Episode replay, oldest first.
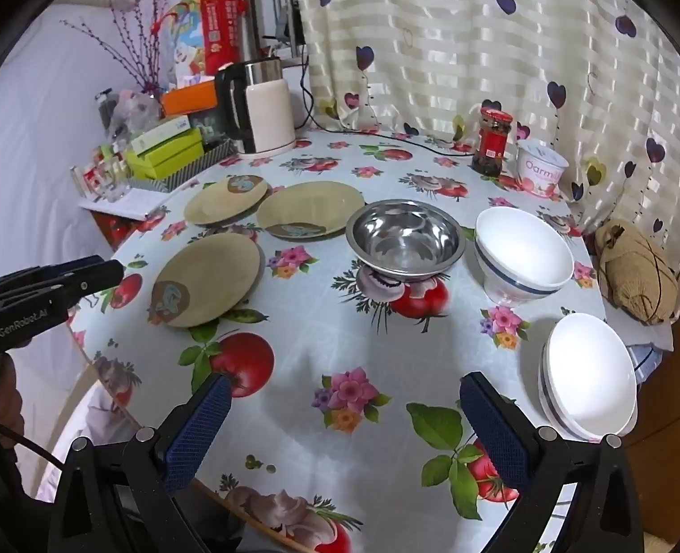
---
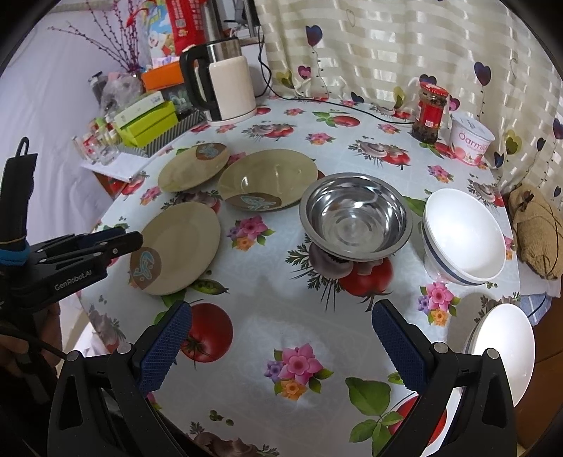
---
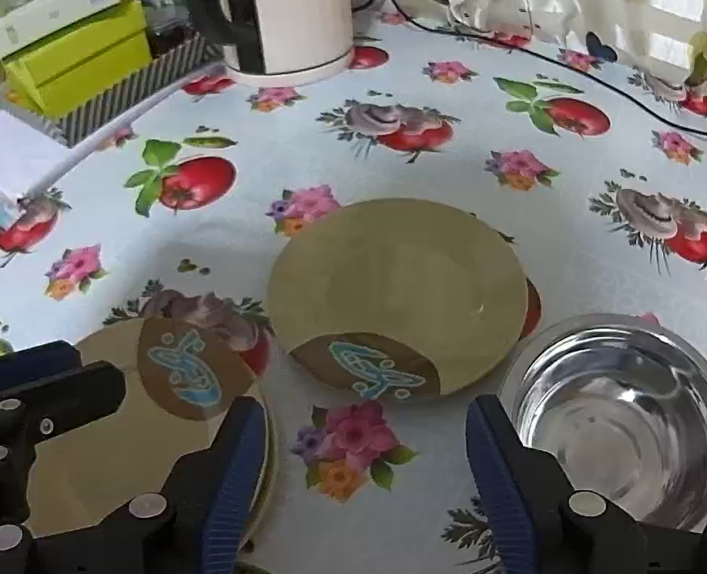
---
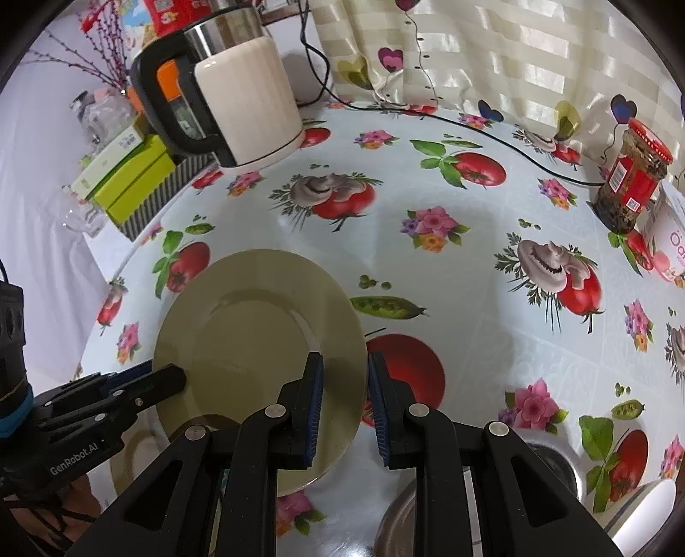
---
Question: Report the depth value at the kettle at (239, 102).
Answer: about 9.3 inches

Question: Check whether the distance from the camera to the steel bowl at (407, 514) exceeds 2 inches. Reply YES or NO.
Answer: YES

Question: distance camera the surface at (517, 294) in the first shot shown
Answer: about 8.2 inches

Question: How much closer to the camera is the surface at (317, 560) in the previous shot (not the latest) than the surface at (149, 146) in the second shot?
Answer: 9.7 inches

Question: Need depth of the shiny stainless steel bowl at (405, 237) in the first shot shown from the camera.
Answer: about 12.8 inches

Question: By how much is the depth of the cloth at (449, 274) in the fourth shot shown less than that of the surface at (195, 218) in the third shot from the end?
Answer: 3.8 inches

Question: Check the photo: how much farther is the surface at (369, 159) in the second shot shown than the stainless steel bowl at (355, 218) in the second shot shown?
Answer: about 2.8 inches

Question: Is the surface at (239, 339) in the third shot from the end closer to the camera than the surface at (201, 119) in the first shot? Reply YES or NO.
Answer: YES

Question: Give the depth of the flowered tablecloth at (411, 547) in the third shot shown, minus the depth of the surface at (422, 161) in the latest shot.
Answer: -2.3 inches

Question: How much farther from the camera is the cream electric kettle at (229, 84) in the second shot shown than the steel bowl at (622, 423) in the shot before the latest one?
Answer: 7.1 inches

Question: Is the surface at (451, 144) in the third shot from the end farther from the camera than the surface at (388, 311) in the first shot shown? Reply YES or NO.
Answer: YES

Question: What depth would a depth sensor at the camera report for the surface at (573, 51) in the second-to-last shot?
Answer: about 20.0 inches

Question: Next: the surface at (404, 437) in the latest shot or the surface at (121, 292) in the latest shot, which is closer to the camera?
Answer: the surface at (404, 437) in the latest shot

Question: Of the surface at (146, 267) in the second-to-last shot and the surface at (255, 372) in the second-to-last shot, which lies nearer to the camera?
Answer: the surface at (255, 372) in the second-to-last shot

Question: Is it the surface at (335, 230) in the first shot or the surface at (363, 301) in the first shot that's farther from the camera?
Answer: the surface at (335, 230) in the first shot

